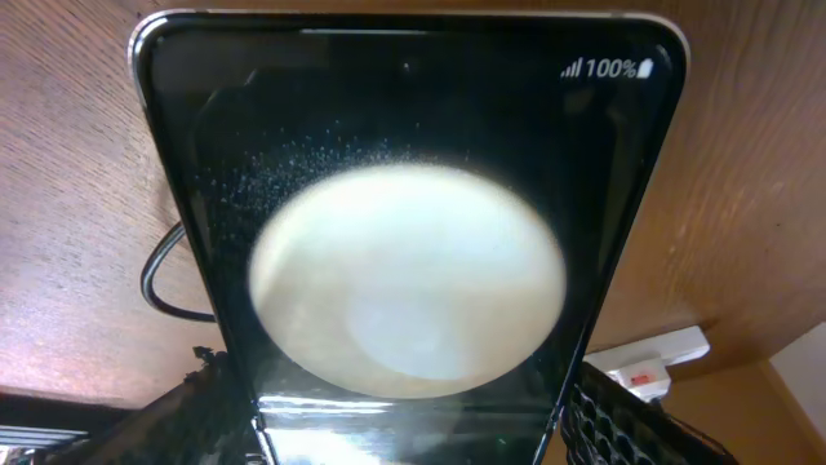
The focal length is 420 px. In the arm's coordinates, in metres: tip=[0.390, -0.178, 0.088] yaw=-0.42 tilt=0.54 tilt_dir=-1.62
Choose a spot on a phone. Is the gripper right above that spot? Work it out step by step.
Phone: pixel (523, 98)
Spot straight below the gripper: (409, 381)
Error right in the picture ≈ 0.020 m
Error up in the picture ≈ 0.060 m
Picture right, in the arm's axes = (cos(yaw), sin(yaw)) = (cos(-0.42), sin(-0.42)) = (0.913, -0.408)
Picture up, in the arm's axes = (-sin(yaw), cos(yaw)) = (0.408, 0.913)
Move = error right × picture right + error up × picture up = 0.020 × (0.913, -0.408) + 0.060 × (0.408, 0.913) = (0.043, 0.047) m
Goal = tip + move = (0.390, -0.178) + (0.043, 0.047) = (0.433, -0.131) m
Distance to move = √(0.043² + 0.047²) = 0.064 m
Lined up (within 0.02 m)? 0.064 ≥ 0.02, so no
